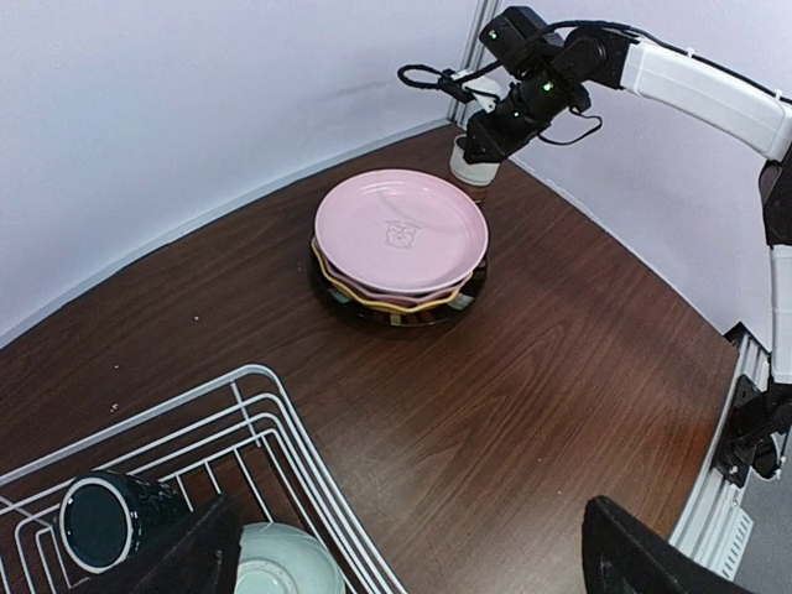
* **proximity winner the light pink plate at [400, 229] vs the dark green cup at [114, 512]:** the dark green cup
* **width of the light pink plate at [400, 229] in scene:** 7.7 in
